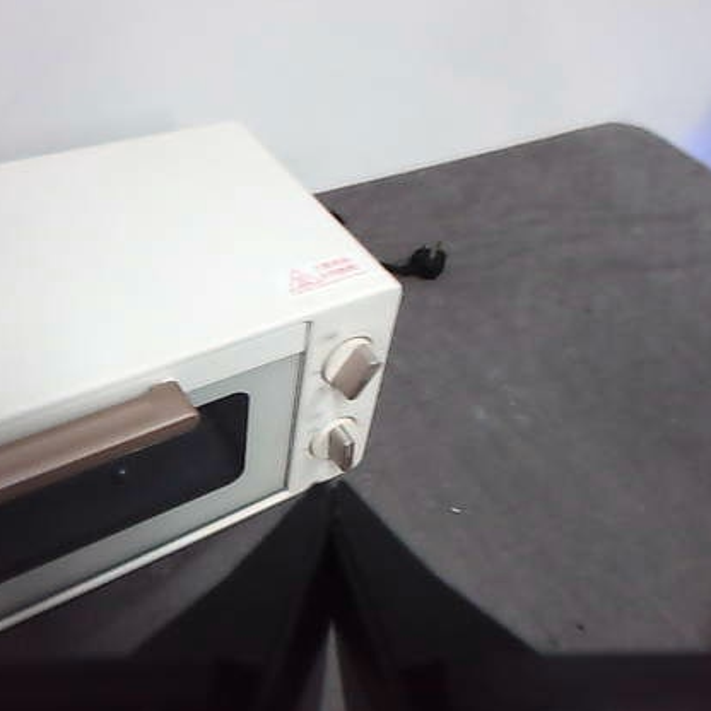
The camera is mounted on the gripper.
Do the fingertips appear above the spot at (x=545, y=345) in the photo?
No.
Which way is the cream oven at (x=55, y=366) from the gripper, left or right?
Confirmed: left.
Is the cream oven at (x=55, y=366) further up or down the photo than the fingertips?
In the photo, the cream oven at (x=55, y=366) appears further up.
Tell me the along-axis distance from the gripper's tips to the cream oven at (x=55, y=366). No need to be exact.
Estimated 23 centimeters.
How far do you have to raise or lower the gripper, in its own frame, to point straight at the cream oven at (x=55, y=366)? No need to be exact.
You'd move 7 centimeters down.
